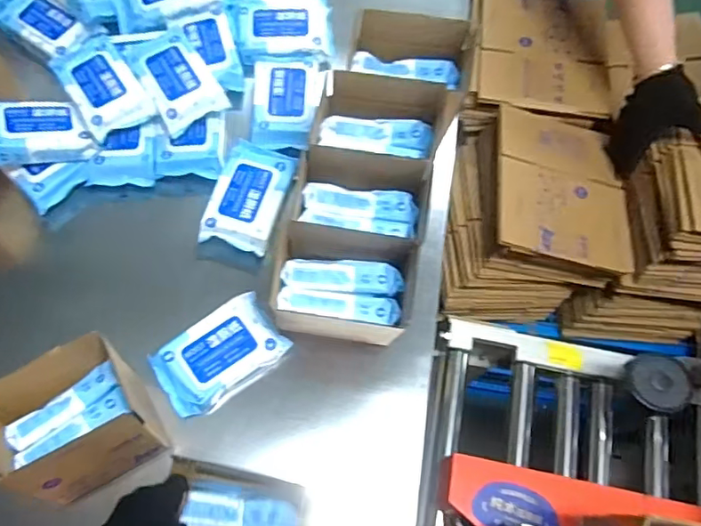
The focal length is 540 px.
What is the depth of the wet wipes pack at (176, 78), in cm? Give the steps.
Endpoints: (150, 34), (199, 120)
True span: about 15.0 cm
Apparent span = sqrt((199 - 150)^2 + (120 - 34)^2) = 99 px
Depth = focal length * true span / apparent span = 540 * 15.0 / 99 = 81.8 cm
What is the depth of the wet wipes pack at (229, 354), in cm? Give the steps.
Endpoints: (165, 395), (269, 321)
True span: about 17.4 cm
Apparent span = sqrt((269 - 165)^2 + (395 - 321)^2) = 128 px
Depth = focal length * true span / apparent span = 540 * 17.4 / 128 = 73.4 cm
